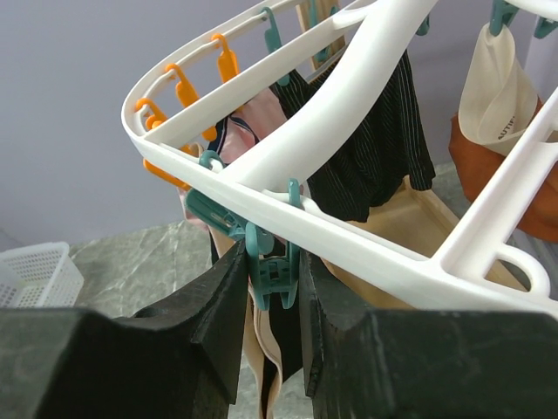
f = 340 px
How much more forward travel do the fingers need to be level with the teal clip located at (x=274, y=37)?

Roughly 10.0in

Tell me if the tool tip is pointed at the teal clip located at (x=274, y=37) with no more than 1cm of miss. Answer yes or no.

No

